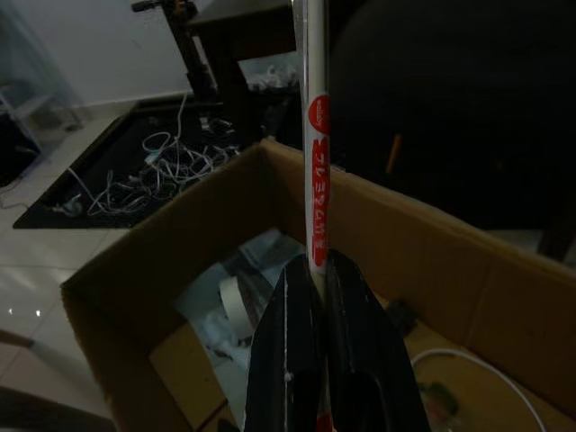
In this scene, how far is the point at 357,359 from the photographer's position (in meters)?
0.06

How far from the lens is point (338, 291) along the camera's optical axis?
8.0 centimetres

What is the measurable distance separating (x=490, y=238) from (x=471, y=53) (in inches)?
8.27

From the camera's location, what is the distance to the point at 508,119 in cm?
35.9

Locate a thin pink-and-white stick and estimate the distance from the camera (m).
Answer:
(318,135), 0.082 m

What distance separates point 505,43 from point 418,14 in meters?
0.10

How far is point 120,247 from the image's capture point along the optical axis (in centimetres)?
38.4

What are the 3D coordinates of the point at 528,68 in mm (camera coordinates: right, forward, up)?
(224, 339, 131)

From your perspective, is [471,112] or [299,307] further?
[471,112]

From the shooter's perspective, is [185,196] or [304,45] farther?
[185,196]

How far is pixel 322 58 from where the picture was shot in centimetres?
8.2

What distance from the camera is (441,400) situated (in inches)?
12.77

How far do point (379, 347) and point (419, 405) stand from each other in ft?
0.04

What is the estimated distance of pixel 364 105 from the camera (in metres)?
0.46

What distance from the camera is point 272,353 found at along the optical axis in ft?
0.23

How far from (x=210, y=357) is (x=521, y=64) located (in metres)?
0.44

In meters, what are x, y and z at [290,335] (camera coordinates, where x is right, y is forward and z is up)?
(0.000, 0.069, -0.024)
